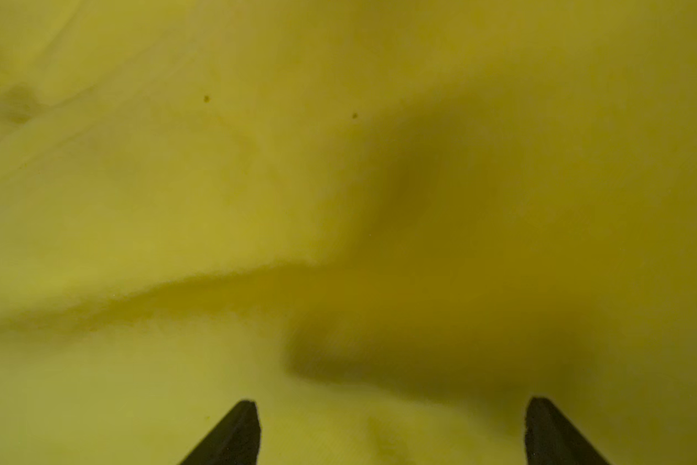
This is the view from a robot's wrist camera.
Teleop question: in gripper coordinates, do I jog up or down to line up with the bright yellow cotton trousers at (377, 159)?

up

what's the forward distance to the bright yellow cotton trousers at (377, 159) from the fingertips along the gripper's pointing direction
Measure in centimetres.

5.0 centimetres

